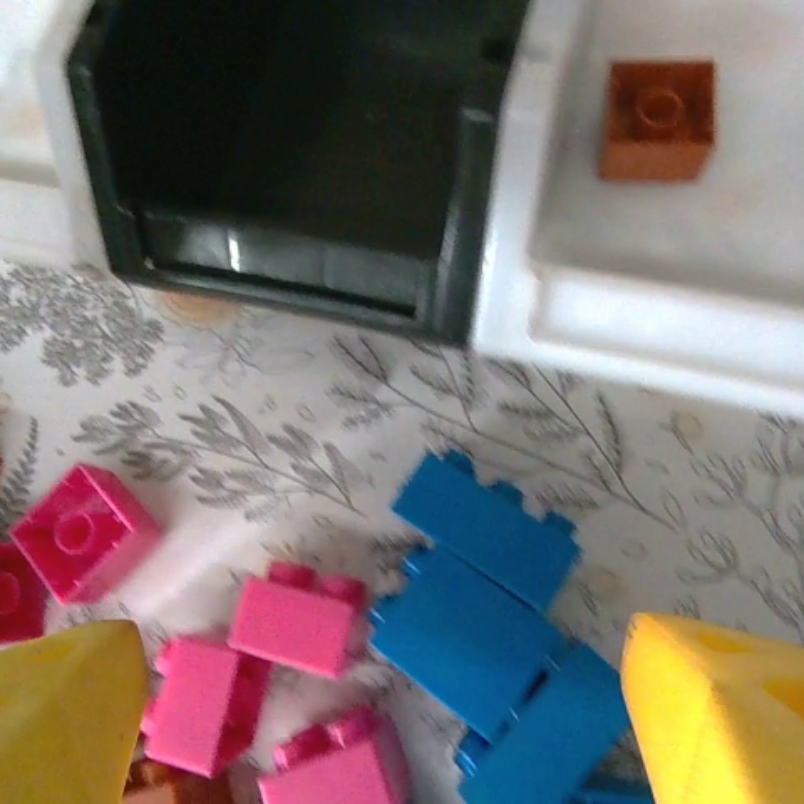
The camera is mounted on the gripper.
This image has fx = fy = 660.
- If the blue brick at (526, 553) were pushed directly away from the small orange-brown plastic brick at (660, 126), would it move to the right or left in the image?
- left
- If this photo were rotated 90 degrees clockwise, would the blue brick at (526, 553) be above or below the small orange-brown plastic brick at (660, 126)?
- above
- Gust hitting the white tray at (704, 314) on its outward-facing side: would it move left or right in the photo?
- left
